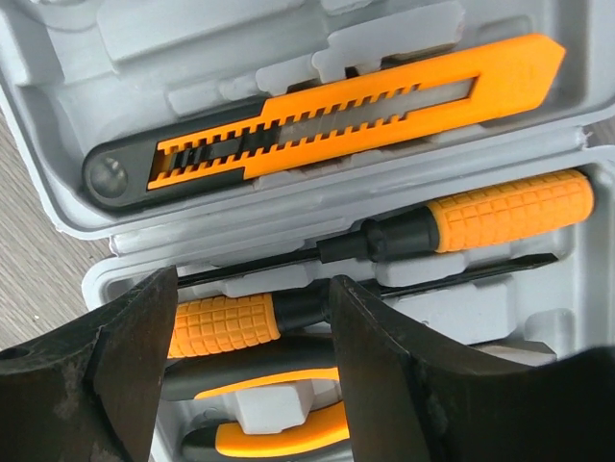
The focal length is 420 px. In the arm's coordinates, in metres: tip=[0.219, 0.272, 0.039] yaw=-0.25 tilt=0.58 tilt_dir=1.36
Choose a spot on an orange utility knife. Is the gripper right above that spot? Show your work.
Orange utility knife: pixel (474, 86)
Where the gripper would land: (252, 271)
Gap right in the picture ≈ 0.070 m
Gap up in the picture ≈ 0.065 m
Picture right, in the arm's axes = (cos(yaw), sin(yaw)) = (cos(-0.25), sin(-0.25)) = (0.969, -0.247)
Picture up, in the arm's axes = (-sin(yaw), cos(yaw)) = (0.247, 0.969)
Move = gap right × picture right + gap up × picture up = 0.070 × (0.969, -0.247) + 0.065 × (0.247, 0.969) = (0.084, 0.046) m
New position = tip + move = (0.219, 0.272) + (0.084, 0.046) = (0.303, 0.318) m
Length of the move = √(0.084² + 0.046²) = 0.096 m
Lined up (within 0.02 m)? 0.096 ≥ 0.02, so no
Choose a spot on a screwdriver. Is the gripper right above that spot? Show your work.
Screwdriver: pixel (499, 214)
Where the gripper would land: (252, 271)
Gap right in the picture ≈ 0.084 m
Gap up in the picture ≈ 0.024 m
Picture right, in the arm's axes = (cos(yaw), sin(yaw)) = (cos(-0.25), sin(-0.25)) = (0.969, -0.247)
Picture up, in the arm's axes = (-sin(yaw), cos(yaw)) = (0.247, 0.969)
Move = gap right × picture right + gap up × picture up = 0.084 × (0.969, -0.247) + 0.024 × (0.247, 0.969) = (0.087, 0.003) m
New position = tip + move = (0.219, 0.272) + (0.087, 0.003) = (0.306, 0.275) m
Length of the move = √(0.087² + 0.003²) = 0.087 m
Lined up (within 0.02 m)? 0.087 ≥ 0.02, so no
